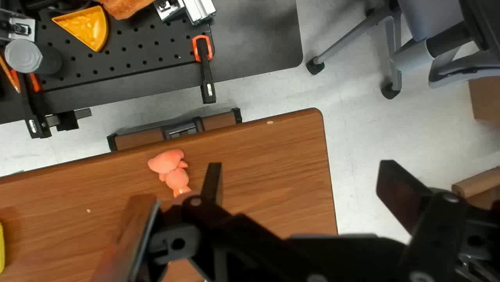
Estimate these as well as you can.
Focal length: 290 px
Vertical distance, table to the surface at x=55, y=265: 0.0 cm.
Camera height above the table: 45.7 cm.
